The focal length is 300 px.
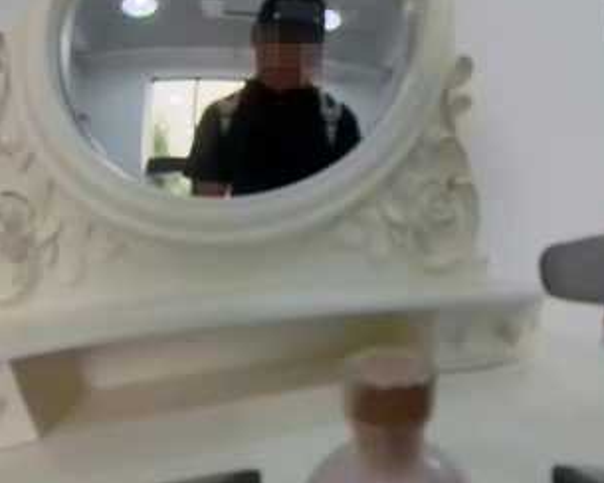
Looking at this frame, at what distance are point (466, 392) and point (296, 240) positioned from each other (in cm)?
23.8

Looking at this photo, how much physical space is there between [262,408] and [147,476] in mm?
105

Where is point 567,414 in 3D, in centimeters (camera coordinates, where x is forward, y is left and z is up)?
(14.4, -20.4, -13.0)

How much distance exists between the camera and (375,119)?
368mm

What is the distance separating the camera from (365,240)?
35.8cm

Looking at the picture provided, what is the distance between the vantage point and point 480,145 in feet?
1.339

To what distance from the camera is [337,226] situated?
0.352m

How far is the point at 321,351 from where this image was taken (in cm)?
34.0

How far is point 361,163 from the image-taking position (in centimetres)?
34.4

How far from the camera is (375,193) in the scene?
14.00 inches

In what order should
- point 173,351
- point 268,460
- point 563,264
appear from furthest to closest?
point 173,351 > point 268,460 > point 563,264

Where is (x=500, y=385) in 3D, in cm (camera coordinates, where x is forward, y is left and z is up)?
(21.3, -18.1, -13.0)

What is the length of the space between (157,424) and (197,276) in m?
0.152

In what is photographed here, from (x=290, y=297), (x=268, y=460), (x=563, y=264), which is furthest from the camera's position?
(x=290, y=297)

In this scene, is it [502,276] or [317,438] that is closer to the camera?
[317,438]

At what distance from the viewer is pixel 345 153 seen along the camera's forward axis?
360mm

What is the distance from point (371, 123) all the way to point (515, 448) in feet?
1.222

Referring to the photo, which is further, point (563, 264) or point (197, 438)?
point (197, 438)

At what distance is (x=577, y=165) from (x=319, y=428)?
68.7 centimetres

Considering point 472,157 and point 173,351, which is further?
point 472,157

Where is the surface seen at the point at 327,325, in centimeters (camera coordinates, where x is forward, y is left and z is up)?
(33.9, -2.7, -9.6)

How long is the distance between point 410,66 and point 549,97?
330mm

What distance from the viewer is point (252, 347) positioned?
332 millimetres
